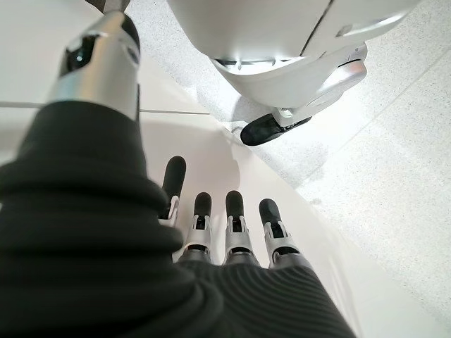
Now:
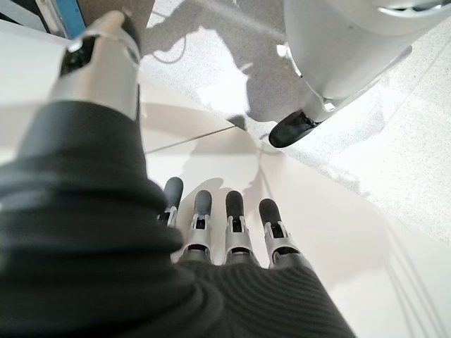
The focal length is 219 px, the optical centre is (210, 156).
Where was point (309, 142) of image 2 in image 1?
[276, 145]
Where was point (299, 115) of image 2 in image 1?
[271, 118]
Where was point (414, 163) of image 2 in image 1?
[362, 183]
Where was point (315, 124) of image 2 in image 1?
[285, 129]
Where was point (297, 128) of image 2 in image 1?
[268, 130]
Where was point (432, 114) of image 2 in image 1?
[388, 142]
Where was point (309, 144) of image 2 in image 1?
[276, 147]
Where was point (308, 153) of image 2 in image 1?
[273, 156]
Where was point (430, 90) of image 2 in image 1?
[391, 120]
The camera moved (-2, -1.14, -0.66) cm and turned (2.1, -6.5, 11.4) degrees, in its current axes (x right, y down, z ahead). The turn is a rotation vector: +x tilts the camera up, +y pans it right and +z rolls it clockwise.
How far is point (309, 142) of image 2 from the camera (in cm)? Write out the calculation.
Same point in image 1: (276, 145)
Lens distortion: small
With the camera's turn undone = (276, 145) rotated by (-2.1, 6.5, -11.4) degrees = (301, 137)
Shift in x = 301 - 309 = -8 px, too small to triangulate
Depth by eye ~ 56.5 cm
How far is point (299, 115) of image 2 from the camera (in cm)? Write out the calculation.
Same point in image 1: (271, 118)
Lens distortion: small
With the camera's turn undone = (271, 118) rotated by (-2.1, 6.5, -11.4) degrees = (290, 111)
Shift in x = 290 - 299 = -9 px, too small to triangulate
Depth by eye ~ 54.5 cm
